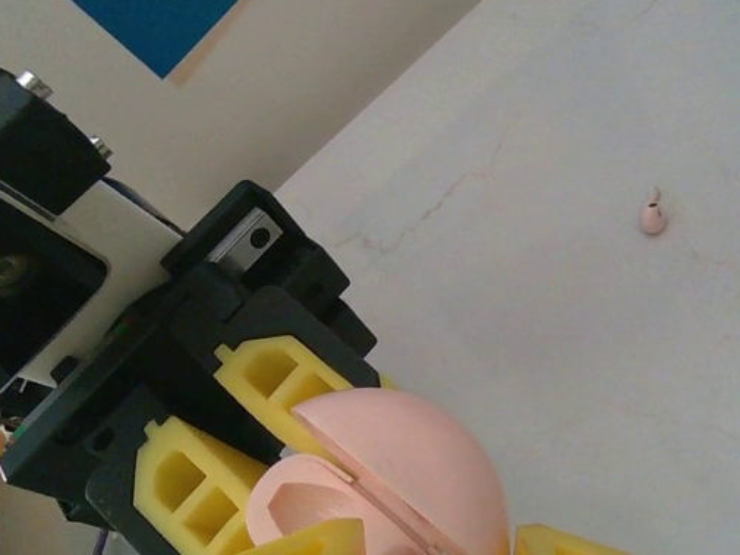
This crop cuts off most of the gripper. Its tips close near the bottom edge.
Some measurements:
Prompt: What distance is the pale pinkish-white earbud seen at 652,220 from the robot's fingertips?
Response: 26.6cm

